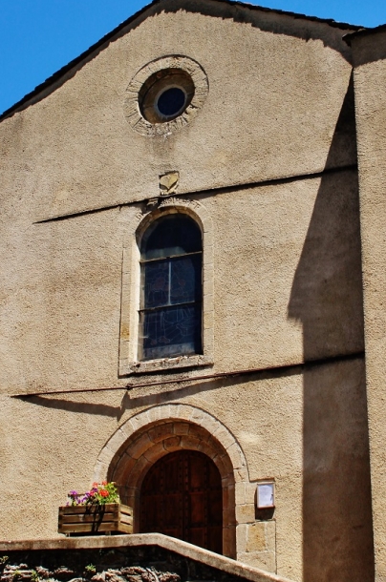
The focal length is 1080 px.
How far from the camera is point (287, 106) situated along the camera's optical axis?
13347mm

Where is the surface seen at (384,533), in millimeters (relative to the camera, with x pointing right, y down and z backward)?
(1829, 2318, -10341)

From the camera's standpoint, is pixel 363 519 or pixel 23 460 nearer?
pixel 363 519

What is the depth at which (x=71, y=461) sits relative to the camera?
513 inches

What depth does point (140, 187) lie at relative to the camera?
14.0 meters

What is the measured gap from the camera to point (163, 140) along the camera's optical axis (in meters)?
14.1

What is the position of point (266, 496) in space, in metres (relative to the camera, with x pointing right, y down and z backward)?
(0.79, 2.23, -11.77)

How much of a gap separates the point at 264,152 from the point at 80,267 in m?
2.83

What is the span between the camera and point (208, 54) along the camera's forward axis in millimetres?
14213

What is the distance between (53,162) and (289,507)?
6014 mm

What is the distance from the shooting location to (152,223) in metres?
13.9

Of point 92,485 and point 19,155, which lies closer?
point 92,485

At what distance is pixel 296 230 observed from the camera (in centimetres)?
1270

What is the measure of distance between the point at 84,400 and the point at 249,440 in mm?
2286

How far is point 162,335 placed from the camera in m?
13.3

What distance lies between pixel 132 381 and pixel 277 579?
4.45m

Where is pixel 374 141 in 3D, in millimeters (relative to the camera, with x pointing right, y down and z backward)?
(2025, -1672, -11952)

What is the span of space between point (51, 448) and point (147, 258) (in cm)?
267

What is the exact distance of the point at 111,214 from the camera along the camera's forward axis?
1411 centimetres

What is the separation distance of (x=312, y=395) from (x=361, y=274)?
1444 millimetres
